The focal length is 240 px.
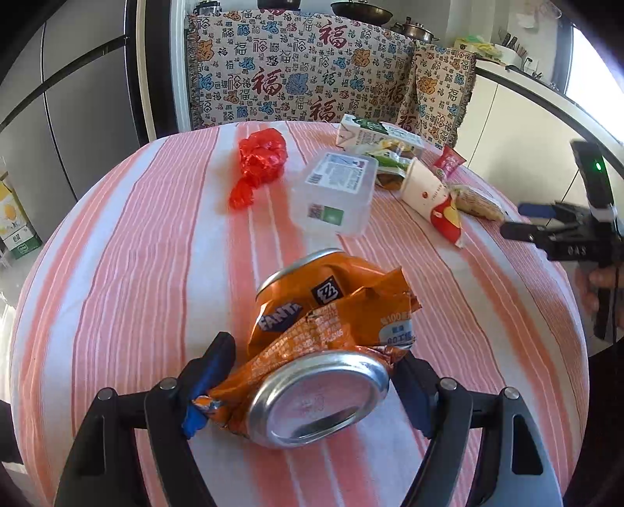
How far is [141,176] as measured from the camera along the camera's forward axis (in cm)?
21.1

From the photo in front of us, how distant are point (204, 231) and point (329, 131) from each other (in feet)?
0.885

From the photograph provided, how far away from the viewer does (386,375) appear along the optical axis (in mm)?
82

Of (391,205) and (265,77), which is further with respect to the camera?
(265,77)

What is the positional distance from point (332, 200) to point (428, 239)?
0.317 ft

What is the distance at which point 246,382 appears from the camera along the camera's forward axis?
7.2 centimetres

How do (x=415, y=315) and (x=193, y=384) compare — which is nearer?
(x=193, y=384)

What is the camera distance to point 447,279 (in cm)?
16.3

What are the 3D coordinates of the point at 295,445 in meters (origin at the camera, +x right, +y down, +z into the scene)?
(-0.005, 0.073, 0.081)

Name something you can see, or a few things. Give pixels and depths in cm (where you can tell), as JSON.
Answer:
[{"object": "white counter", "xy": [526, 116]}, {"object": "patterned cover", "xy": [304, 70], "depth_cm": 67.0}, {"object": "striped tablecloth", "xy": [136, 254], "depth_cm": 14.6}, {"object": "crushed orange Fanta can", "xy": [323, 332], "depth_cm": 7.8}, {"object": "red crumpled bag", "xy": [259, 164], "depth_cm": 19.4}, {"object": "clear plastic box", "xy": [335, 194]}]

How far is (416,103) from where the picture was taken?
80.6cm

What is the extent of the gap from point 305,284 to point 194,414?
0.062 meters

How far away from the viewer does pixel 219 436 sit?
0.287ft

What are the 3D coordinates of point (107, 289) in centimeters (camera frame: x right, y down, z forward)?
(-14.1, 1.3, 12.2)

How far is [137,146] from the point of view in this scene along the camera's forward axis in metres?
0.638

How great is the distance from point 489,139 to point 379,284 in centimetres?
96.5

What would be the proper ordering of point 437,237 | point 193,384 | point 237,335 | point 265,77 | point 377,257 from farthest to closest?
1. point 265,77
2. point 437,237
3. point 377,257
4. point 237,335
5. point 193,384

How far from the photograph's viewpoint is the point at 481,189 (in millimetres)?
274
